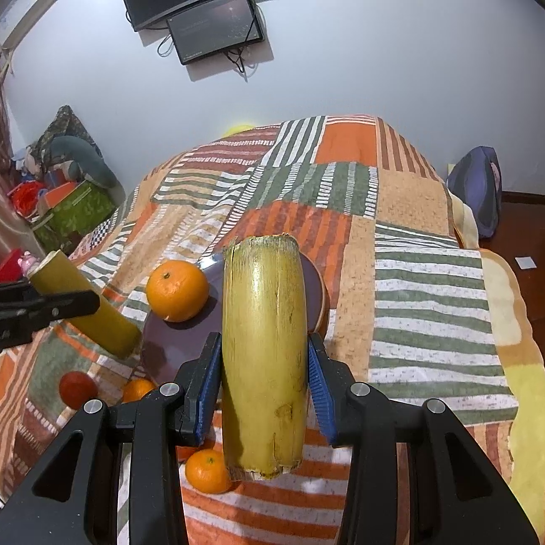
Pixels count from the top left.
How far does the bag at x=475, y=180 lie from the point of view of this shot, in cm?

83 centimeters, roughly.

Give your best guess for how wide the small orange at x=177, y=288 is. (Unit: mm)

That'd be about 65 millimeters.

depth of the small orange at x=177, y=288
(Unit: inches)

That's 9 inches.

